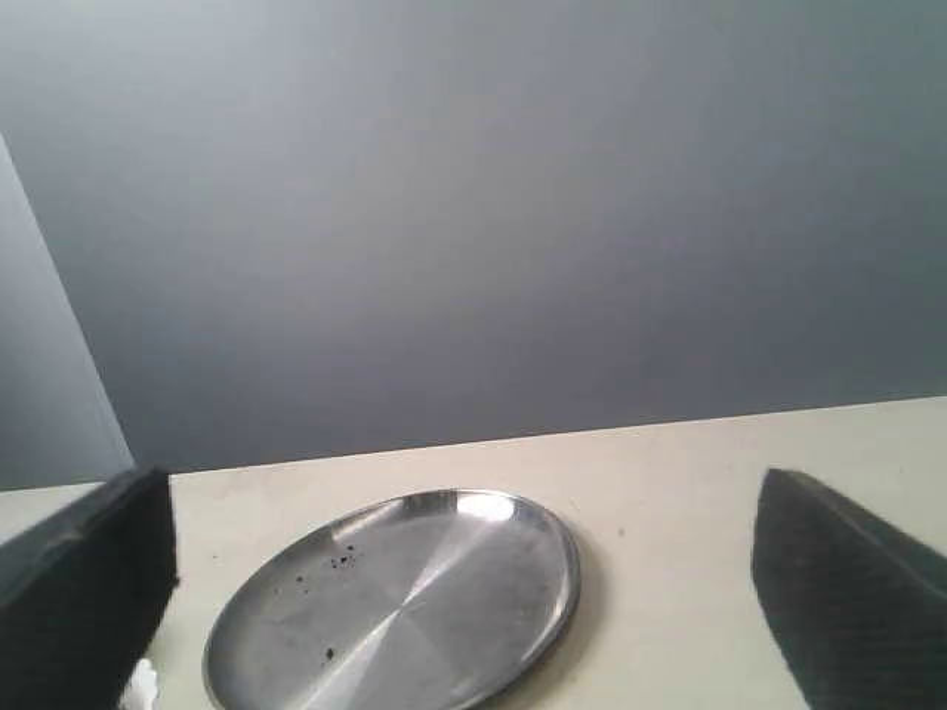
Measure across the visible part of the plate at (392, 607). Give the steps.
True size: about 24.1 cm
Edge pixels: (230, 599), (577, 599)
Apparent size = 577 - 230 = 347 px
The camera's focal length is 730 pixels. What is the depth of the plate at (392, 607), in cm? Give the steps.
Distance from the camera = focal length * true size / apparent size = 730 * 24.1 / 347 = 50.7 cm
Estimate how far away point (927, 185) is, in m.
0.713
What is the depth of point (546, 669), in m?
0.418
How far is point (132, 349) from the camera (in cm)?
110.5
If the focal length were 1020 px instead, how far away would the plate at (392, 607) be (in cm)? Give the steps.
Distance from the camera = focal length * true size / apparent size = 1020 * 24.1 / 347 = 70.8 cm
